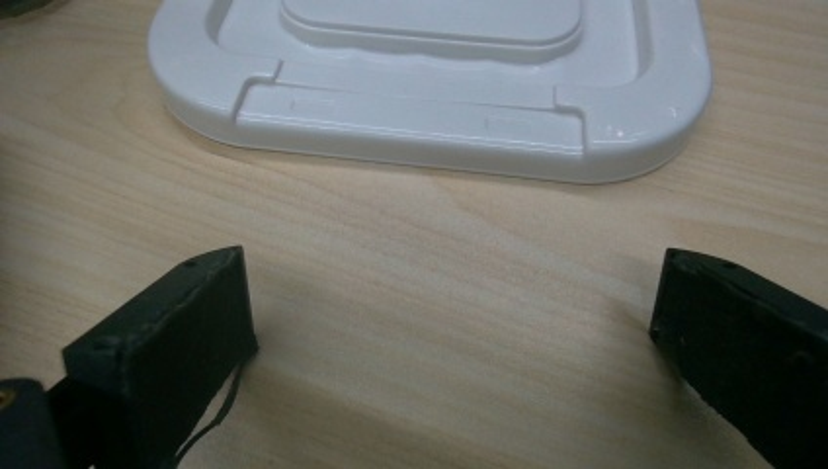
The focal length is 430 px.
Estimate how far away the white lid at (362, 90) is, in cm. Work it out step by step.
Actual span ≈ 15.0 cm
Edge pixels: (165, 90), (709, 90)
Span in pixels = 709 − 165 = 544 px
Depth = focal length × actual span / span in pixels = 430 × 15.0 / 544 = 11.9 cm
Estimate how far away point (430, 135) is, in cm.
11.2
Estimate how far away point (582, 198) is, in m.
0.12
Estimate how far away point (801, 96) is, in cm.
13.2
